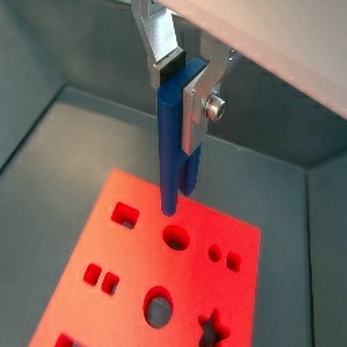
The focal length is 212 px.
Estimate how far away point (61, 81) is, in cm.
48.2
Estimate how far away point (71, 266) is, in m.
0.27
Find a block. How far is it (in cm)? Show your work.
Location: (149, 271)
Opposite edges: (71, 258), (257, 271)
Span in the image = √((257 − 71)² + (271 − 258)²) = 186 px
Real span ≈ 24.0 cm
Distance from the camera = focal length × real span ÷ span in the image = 212 × 24.0 ÷ 186 = 27.4 cm
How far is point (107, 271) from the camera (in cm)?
26.4
